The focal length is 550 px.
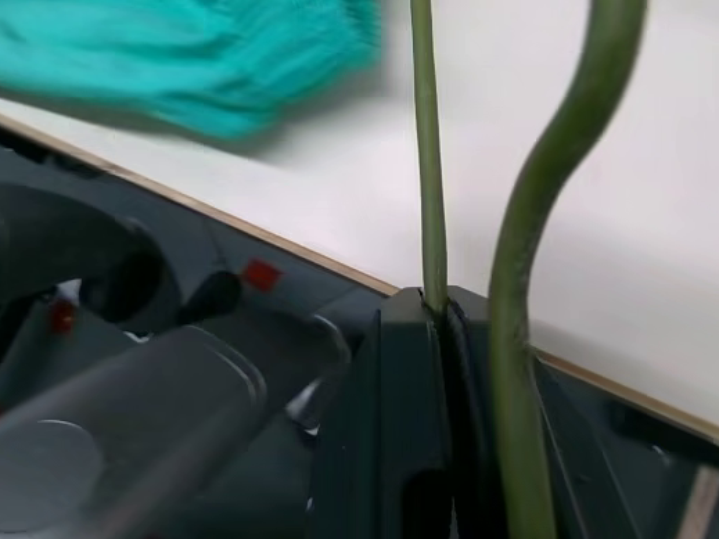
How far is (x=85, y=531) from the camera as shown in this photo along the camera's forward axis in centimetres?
24.4

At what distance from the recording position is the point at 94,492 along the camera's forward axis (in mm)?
253

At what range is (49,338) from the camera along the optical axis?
0.864 m

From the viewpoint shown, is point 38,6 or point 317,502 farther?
point 38,6

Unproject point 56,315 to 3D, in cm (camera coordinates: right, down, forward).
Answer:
(-47.7, 7.2, 87.0)

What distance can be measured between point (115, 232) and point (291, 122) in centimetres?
45.3

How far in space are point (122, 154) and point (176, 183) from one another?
0.018 meters

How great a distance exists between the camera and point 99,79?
13.4 centimetres

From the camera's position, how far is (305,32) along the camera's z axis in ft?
0.415

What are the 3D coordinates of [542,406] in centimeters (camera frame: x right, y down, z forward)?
(2.2, 1.7, 6.6)

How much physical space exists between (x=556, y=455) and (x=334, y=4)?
10.7cm

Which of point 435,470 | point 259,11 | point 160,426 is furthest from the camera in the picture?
point 160,426

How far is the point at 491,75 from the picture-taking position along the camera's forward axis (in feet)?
0.466

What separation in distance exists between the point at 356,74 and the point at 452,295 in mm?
83

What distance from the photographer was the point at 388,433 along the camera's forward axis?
6.2 centimetres

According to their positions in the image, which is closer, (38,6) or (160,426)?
(38,6)

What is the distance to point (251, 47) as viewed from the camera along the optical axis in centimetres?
12.9

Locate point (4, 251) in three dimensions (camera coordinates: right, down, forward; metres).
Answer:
(-0.270, -0.014, 0.419)

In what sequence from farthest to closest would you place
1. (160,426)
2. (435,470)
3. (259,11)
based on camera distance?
(160,426) → (259,11) → (435,470)

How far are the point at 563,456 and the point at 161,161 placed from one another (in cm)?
12.9

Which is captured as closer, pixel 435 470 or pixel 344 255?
pixel 435 470

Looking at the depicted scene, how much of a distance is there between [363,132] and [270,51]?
0.031 metres

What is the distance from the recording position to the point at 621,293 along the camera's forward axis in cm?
13.3
